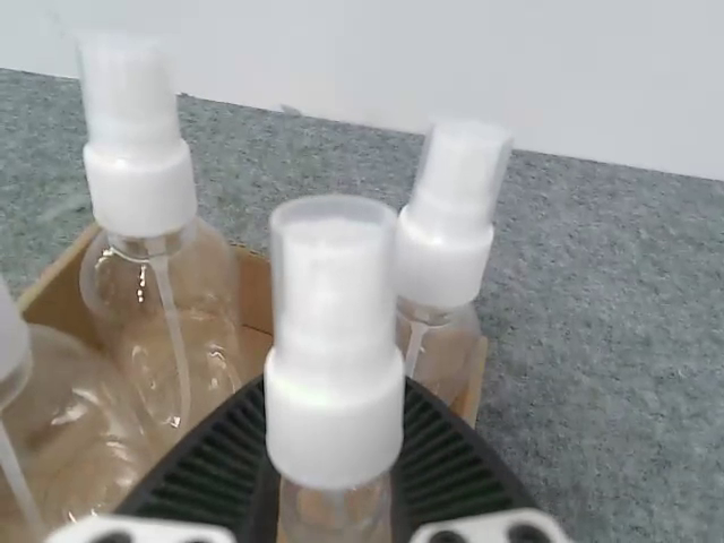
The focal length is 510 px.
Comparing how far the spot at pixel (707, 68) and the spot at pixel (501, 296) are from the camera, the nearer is the spot at pixel (501, 296).
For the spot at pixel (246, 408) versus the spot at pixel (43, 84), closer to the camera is the spot at pixel (246, 408).
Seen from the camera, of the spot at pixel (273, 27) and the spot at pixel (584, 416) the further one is the spot at pixel (273, 27).
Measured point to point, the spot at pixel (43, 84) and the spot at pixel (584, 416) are four hundred seventy-five millimetres apart.
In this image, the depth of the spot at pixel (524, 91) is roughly four hundred nine millimetres.
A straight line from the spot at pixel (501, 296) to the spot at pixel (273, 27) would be two hundred seventy-nine millimetres long.
